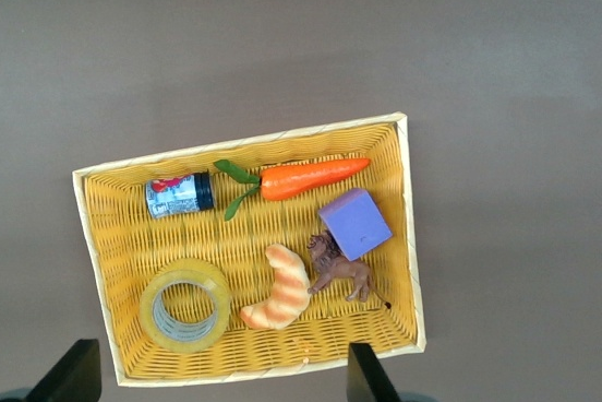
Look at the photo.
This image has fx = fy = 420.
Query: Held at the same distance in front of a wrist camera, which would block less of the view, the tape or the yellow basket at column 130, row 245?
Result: The tape.
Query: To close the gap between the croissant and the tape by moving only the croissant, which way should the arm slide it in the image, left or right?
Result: Left.
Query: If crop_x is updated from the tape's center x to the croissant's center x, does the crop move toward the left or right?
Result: Right.
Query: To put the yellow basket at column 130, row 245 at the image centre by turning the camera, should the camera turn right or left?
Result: Left.
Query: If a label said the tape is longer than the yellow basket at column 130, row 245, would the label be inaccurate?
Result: Yes.
